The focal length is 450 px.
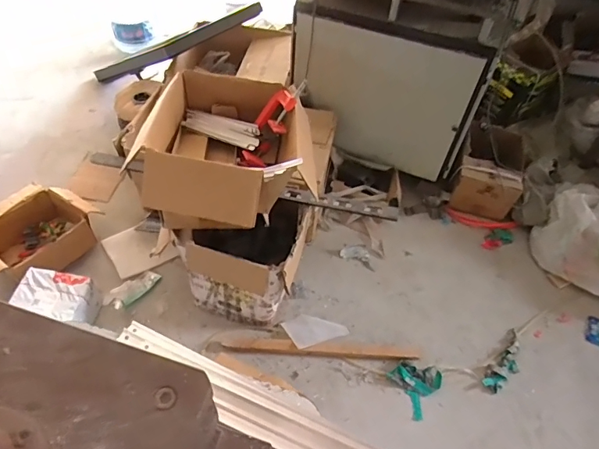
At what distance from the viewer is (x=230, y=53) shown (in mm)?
2259

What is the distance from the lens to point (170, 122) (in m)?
1.284

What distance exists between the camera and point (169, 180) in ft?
3.788

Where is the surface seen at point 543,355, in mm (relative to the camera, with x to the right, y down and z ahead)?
(858, 461, 1596)

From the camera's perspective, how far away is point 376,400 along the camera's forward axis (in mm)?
1474

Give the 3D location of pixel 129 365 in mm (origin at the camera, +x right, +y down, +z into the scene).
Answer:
(-123, 102, 318)

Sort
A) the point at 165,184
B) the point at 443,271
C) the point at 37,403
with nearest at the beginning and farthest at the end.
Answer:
the point at 37,403 < the point at 165,184 < the point at 443,271

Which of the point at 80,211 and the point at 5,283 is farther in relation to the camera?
the point at 80,211

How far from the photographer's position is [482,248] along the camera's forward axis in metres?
1.942

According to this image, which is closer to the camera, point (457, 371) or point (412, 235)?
point (457, 371)

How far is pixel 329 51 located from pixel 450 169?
702 millimetres

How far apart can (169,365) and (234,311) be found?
4.158 ft

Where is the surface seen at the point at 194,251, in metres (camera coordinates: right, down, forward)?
(-0.327, 0.085, 1.384)

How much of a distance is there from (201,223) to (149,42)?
170.3 centimetres

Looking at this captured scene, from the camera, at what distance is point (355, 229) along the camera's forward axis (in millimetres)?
1973

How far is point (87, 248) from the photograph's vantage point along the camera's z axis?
1.695 m

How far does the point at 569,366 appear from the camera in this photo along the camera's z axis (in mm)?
1574

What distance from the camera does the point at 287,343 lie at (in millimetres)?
1529

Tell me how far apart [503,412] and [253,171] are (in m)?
1.122

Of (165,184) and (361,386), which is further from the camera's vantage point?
(361,386)

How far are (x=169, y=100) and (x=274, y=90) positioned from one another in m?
0.312

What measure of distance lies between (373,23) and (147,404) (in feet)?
5.182

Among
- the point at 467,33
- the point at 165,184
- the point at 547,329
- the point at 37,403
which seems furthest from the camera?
the point at 547,329
